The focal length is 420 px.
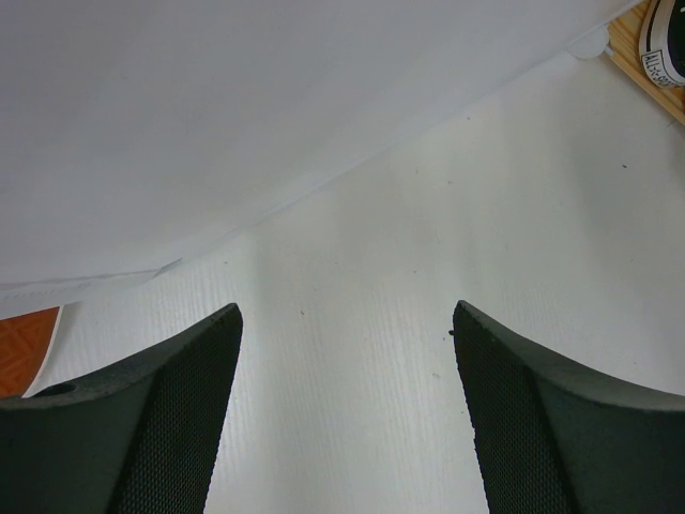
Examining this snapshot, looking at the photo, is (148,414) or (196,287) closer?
(148,414)

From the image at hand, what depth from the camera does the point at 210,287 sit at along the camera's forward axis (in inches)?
12.13

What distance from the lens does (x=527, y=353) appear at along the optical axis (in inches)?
3.76

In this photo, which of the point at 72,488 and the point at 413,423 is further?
the point at 413,423

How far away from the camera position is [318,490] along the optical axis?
32.0 cm

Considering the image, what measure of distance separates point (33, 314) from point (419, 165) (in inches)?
11.20

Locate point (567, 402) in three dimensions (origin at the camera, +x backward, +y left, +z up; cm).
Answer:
(-6.9, -3.7, -2.4)

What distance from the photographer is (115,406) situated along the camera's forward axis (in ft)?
0.231

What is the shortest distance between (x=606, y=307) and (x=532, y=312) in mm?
74

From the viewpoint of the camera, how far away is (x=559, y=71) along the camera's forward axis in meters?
0.365

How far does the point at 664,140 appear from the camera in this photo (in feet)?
1.263

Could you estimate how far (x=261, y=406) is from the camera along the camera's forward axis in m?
0.313

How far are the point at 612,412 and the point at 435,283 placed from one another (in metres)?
0.285

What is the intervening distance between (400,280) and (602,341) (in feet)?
0.641

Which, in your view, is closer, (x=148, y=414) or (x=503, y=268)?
(x=148, y=414)

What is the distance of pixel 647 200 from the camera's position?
38.1cm

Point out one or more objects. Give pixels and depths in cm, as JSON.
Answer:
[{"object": "desk", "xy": [535, 214], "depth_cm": 35.9}]

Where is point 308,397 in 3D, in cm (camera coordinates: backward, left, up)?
(-32.0, 3.0, -10.6)
